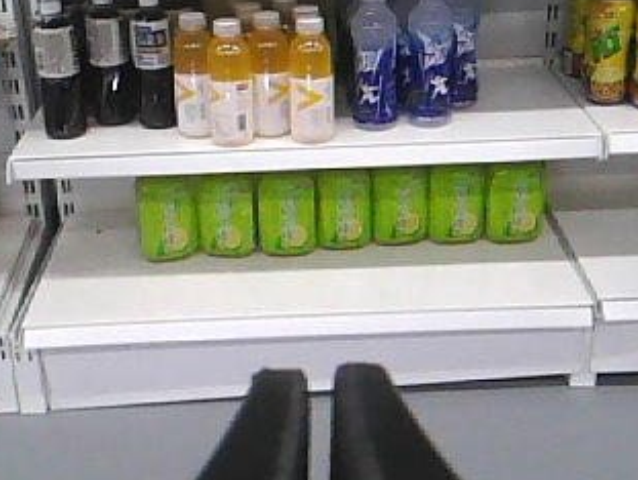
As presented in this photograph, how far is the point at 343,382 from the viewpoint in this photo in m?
0.127

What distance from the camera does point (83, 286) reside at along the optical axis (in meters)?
1.681

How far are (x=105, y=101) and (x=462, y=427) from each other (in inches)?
29.64

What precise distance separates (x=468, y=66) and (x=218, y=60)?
40.6 centimetres

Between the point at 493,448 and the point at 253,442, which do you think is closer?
the point at 253,442

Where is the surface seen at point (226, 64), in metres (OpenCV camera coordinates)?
(-0.135, -0.255, 1.463)

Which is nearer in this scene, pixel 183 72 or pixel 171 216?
pixel 183 72

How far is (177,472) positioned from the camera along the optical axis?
59.95 inches

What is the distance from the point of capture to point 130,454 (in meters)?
1.562

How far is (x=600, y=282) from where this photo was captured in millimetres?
1649

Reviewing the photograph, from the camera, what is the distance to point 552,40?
1782 millimetres

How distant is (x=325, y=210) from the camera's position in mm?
1703

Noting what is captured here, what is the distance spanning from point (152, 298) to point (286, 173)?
29.5cm

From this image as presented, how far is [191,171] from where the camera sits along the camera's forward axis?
1.526m

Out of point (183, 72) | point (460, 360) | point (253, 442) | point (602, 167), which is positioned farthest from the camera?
point (602, 167)

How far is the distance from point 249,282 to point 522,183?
481 mm

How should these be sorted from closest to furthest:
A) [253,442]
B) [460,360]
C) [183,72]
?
[253,442] → [183,72] → [460,360]

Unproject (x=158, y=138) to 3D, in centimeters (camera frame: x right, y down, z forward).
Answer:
(-24.7, -15.7, 155.7)

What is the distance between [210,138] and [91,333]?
35.4 cm

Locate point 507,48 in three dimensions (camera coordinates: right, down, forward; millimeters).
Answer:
(334, -342, 1796)

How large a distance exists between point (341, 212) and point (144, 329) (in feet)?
1.234

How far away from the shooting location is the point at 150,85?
1.560m

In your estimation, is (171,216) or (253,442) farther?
(171,216)
